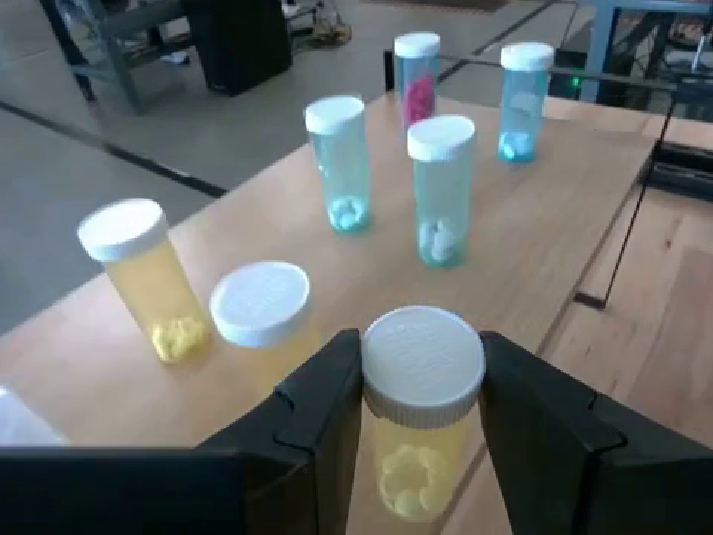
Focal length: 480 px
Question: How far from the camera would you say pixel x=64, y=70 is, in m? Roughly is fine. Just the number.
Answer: 3.9

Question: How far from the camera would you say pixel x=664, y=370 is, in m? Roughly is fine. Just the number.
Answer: 0.3

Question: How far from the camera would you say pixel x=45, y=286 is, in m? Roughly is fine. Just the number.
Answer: 1.9

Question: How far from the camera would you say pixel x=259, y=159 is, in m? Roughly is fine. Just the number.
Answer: 2.5

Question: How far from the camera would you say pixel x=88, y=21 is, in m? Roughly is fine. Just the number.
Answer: 2.9

